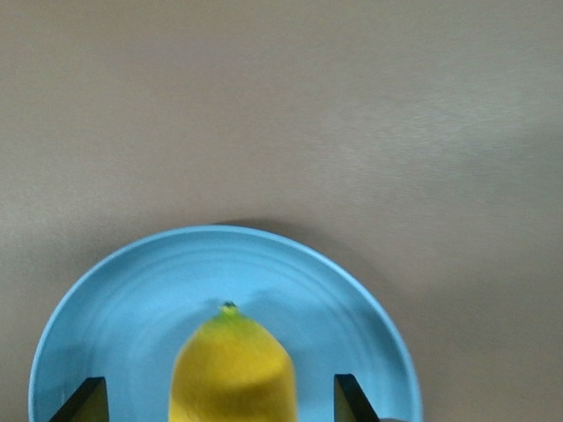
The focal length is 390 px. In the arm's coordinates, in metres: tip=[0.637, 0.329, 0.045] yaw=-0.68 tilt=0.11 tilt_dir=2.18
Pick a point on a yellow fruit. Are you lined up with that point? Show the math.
Yellow fruit: pixel (232, 392)
Going straight down, the gripper lands at: (221, 380)
Gap right in the picture ≈ 0.006 m
Gap up in the picture ≈ -0.001 m
Picture right, in the arm's axes = (cos(yaw), sin(yaw)) = (cos(-0.68), sin(-0.68)) = (0.778, -0.629)
Picture up, in the arm's axes = (-sin(yaw), cos(yaw)) = (0.629, 0.778)
Move = gap right · picture right + gap up · picture up = 0.006 · (0.778, -0.629) + (-0.001) · (0.629, 0.778) = (0.004, -0.005) m
New position = tip + move = (0.637, 0.329) + (0.004, -0.005) = (0.641, 0.324) m
Distance to move = √(0.004² + (-0.005)²) = 0.006 m
Lined up (within 0.02 m)? 0.006 < 0.02, so yes
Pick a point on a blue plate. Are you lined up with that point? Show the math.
Blue plate: pixel (121, 323)
Going straight down, the gripper lands at: (221, 380)
Gap right in the picture ≈ -0.060 m
Gap up in the picture ≈ 0.012 m
Picture right, in the arm's axes = (cos(yaw), sin(yaw)) = (cos(-0.68), sin(-0.68)) = (0.778, -0.629)
Picture up, in the arm's axes = (-sin(yaw), cos(yaw)) = (0.629, 0.778)
Move = gap right · picture right + gap up · picture up = -0.060 · (0.778, -0.629) + 0.012 · (0.629, 0.778) = (-0.039, 0.047) m
New position = tip + move = (0.637, 0.329) + (-0.039, 0.047) = (0.598, 0.376) m
Distance to move = √((-0.039)² + 0.047²) = 0.061 m
Lined up (within 0.02 m)? 0.061 ≥ 0.02, so no
